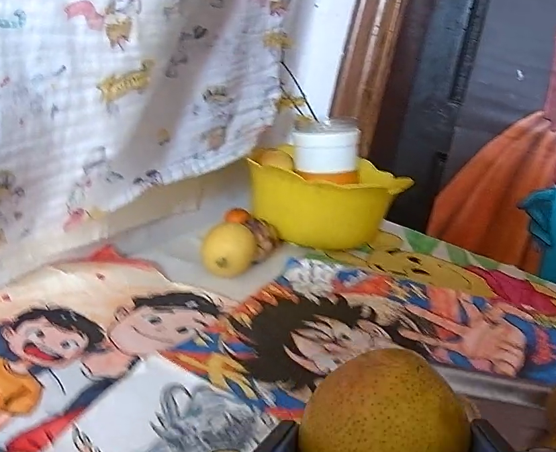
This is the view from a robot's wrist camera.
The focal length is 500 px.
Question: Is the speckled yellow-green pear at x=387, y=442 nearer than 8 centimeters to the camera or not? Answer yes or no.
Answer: No

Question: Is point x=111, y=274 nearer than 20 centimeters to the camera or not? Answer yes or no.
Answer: No

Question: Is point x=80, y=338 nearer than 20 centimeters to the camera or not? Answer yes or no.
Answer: No

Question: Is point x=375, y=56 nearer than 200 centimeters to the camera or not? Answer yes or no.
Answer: Yes

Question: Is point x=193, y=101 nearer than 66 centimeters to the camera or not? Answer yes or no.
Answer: Yes

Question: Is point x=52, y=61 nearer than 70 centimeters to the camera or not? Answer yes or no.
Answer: Yes

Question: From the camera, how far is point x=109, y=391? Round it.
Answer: ~29 centimeters

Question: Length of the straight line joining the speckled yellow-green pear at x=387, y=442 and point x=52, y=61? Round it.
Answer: ~31 centimeters

